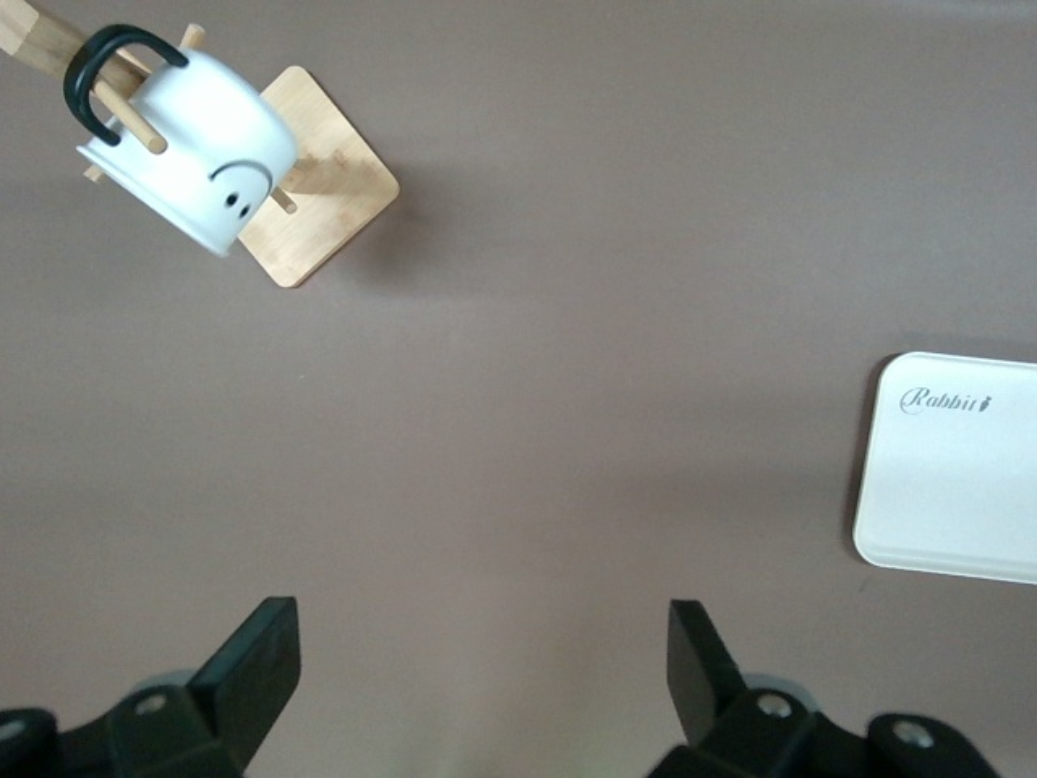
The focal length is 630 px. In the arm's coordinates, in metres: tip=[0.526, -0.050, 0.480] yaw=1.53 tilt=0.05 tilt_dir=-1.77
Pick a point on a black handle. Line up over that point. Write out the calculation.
Black handle: at (109, 39)
Going straight down, the gripper lands at: (538, 418)
Gap right in the picture ≈ -0.201 m
Gap up in the picture ≈ 0.229 m
Picture right, in the arm's axes = (cos(yaw), sin(yaw)) = (cos(1.53), sin(1.53)) = (0.041, 0.999)
Picture up, in the arm's axes = (-sin(yaw), cos(yaw)) = (-0.999, 0.041)
Move = gap right × picture right + gap up × picture up = -0.201 × (0.041, 0.999) + 0.229 × (-0.999, 0.041) = (-0.237, -0.191) m
New position = tip + move = (0.526, -0.050) + (-0.237, -0.191) = (0.289, -0.241) m
Length of the move = √((-0.237)² + (-0.191)²) = 0.304 m
Lined up already (within 0.02 m)? 0.304 ≥ 0.02, so no
